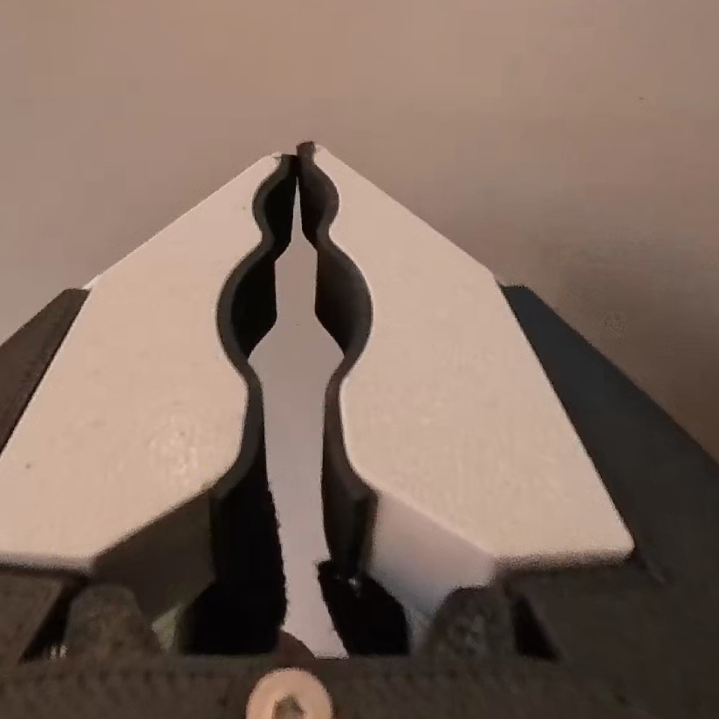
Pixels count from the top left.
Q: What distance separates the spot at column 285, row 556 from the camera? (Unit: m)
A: Around 0.169 meters.
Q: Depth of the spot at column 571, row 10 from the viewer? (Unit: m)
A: It's about 0.174 meters away.
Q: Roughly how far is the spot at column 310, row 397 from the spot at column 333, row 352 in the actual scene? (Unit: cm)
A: Somewhere around 1.2 centimeters.
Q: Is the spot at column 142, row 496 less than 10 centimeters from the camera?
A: Yes
